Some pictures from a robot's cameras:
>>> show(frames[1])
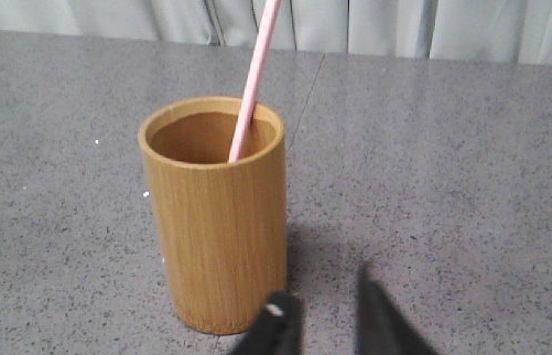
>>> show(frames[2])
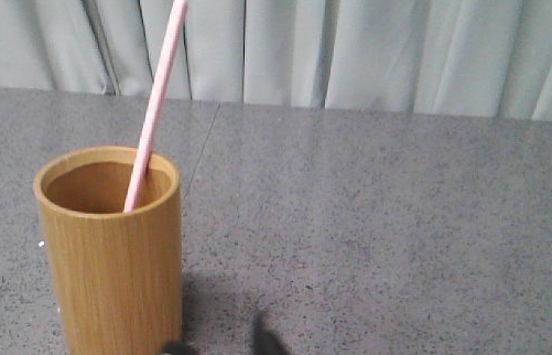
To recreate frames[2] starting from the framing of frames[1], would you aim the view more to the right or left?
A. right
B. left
A
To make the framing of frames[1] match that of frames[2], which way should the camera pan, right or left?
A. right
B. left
A
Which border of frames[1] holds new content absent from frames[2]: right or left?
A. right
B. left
B
